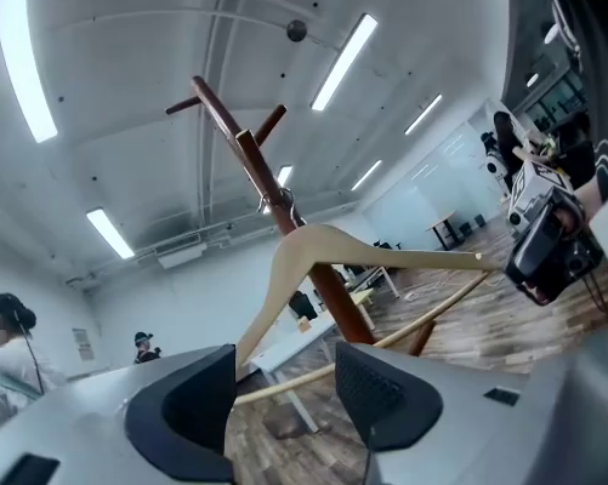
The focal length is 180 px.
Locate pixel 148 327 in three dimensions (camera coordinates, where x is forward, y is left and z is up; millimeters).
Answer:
(2569, 2955, -1619)

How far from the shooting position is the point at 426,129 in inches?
174.28

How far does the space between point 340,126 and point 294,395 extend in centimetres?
478.4

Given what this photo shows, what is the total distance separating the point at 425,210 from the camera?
5.007 meters

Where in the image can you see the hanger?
[313, 251]

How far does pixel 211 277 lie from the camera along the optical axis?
3.626m

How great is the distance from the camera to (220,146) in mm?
2566

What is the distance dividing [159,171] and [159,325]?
2.813m

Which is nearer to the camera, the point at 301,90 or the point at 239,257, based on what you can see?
the point at 301,90

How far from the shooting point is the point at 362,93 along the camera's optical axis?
3201 millimetres

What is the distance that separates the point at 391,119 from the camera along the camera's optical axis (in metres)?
4.482

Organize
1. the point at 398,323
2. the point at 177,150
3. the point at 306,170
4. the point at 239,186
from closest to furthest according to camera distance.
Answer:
the point at 177,150
the point at 398,323
the point at 239,186
the point at 306,170

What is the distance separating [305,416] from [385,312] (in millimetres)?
2424

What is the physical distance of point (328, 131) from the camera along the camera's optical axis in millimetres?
3778

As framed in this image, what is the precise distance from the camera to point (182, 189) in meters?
2.573

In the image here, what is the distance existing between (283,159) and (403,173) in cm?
386.6

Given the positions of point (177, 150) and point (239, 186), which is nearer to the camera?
point (177, 150)

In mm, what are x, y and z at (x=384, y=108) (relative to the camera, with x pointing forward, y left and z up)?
(3946, -2053, 3370)
